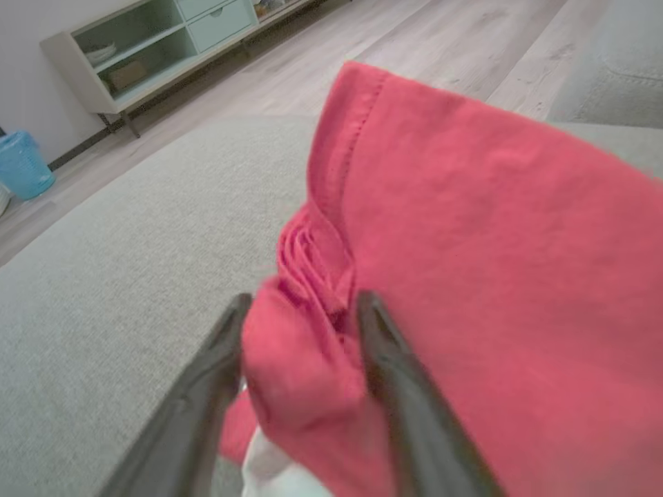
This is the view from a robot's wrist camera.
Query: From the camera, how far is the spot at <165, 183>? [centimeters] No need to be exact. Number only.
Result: 33
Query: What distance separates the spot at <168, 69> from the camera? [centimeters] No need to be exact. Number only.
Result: 175
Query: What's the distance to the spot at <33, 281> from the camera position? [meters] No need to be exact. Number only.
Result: 0.27
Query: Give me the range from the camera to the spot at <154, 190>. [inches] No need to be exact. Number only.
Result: 13
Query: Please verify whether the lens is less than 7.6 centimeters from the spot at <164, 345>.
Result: no
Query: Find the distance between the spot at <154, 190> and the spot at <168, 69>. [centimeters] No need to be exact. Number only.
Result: 180
